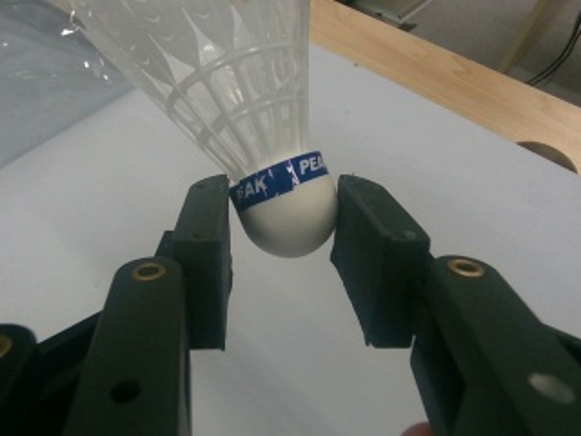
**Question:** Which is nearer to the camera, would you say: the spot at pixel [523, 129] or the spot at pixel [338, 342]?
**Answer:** The spot at pixel [338, 342] is nearer.

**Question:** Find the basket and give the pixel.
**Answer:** The camera can't see the basket from here.

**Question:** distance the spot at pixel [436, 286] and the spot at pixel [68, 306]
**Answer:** Around 7.5 inches, point to point.

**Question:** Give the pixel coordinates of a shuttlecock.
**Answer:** [271, 109]

